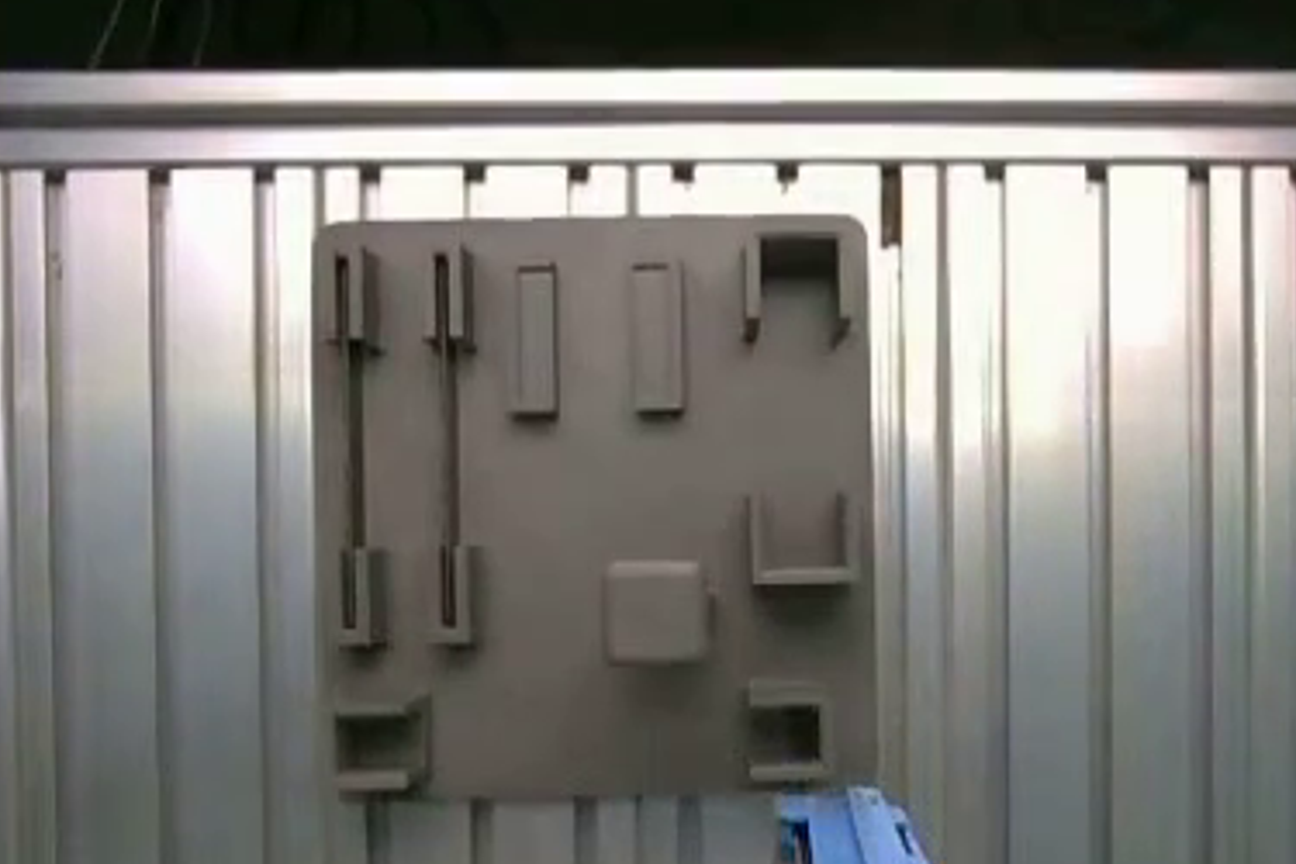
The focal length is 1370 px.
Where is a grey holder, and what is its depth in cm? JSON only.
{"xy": [592, 430], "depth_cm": 51.3}
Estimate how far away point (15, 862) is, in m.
0.520
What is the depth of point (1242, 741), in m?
0.531
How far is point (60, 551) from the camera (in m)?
0.518
